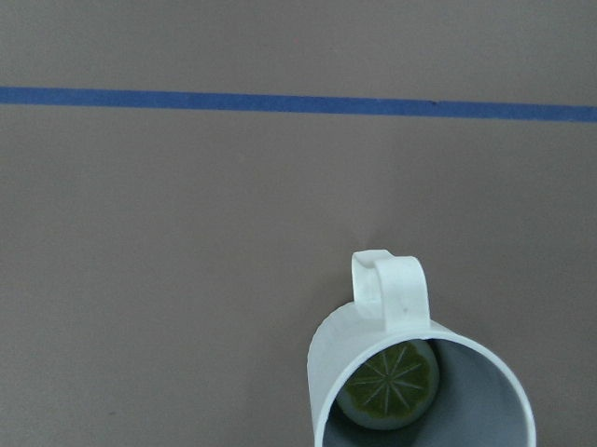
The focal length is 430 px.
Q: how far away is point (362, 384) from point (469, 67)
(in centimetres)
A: 19.4
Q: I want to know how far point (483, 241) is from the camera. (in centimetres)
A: 25.8
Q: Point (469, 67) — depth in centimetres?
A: 25.8
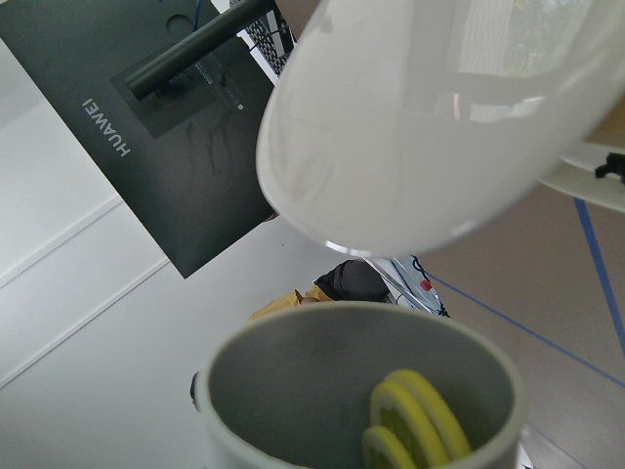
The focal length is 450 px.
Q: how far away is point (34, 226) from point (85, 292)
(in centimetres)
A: 43.4
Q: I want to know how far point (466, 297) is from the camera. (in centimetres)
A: 76.2
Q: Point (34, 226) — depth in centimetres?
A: 230.8
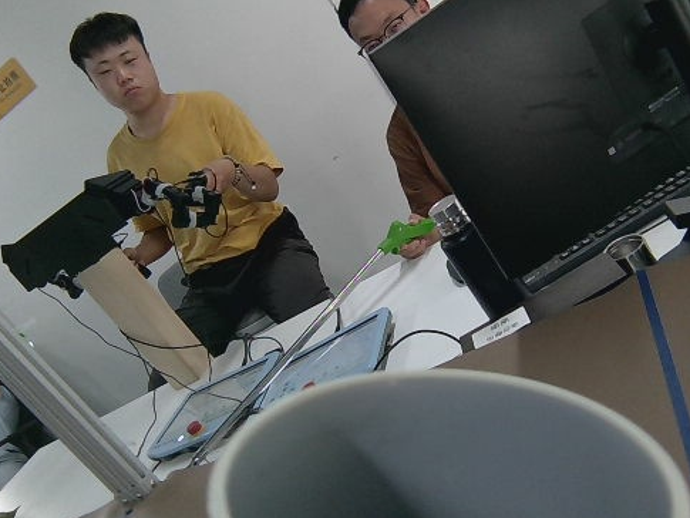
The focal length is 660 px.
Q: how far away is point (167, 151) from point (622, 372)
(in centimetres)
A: 165.0
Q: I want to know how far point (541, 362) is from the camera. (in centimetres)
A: 67.0
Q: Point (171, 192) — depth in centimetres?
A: 156.7
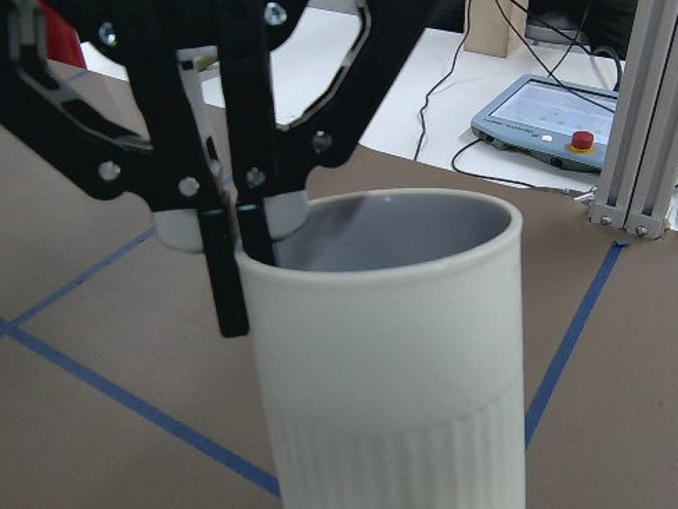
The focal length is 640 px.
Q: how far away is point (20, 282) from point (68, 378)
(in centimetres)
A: 14.1
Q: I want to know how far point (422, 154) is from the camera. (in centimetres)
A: 93.8
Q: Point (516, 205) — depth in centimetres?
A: 63.0
